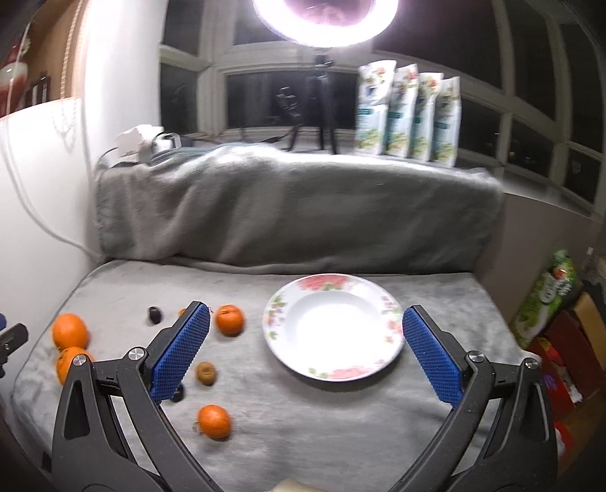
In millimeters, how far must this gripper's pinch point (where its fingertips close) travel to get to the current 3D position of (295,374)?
178

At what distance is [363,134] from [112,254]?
2.062ft

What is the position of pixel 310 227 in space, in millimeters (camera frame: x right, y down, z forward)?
(9, -18, 374)

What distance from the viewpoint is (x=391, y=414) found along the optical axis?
0.19 metres

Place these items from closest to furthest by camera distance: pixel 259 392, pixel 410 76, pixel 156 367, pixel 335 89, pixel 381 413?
pixel 156 367, pixel 381 413, pixel 259 392, pixel 410 76, pixel 335 89

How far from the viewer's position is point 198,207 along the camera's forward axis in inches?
13.96

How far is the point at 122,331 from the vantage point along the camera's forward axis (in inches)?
10.33

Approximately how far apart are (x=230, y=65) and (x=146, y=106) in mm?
563

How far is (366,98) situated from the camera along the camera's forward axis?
1.525ft

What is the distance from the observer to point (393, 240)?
0.39 metres

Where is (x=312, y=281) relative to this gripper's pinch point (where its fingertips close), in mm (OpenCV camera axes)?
(12, 30, 235)

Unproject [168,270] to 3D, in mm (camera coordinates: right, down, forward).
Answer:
(-268, 63, 403)

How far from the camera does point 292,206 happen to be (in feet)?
1.16

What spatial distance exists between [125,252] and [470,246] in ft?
2.37

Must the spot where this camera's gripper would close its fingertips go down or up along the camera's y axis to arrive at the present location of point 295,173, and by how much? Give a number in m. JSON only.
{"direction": "up", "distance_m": 0.135}

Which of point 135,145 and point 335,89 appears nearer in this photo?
point 135,145

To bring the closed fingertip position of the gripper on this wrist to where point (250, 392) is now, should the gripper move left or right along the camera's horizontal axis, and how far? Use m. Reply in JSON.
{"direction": "left", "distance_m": 0.063}

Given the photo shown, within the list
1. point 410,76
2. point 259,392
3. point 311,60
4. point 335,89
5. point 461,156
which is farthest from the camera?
point 461,156

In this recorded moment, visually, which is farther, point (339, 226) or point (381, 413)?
point (339, 226)

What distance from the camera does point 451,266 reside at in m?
0.40

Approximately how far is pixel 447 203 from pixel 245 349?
0.39 meters

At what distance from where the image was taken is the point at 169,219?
36.8 cm

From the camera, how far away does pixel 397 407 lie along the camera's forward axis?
200 mm

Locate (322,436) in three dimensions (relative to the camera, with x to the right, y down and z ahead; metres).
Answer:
(0.018, 0.206, 0.177)

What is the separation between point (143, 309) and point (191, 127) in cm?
92.9

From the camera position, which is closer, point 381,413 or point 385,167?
point 381,413

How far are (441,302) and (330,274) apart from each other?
21.3 centimetres
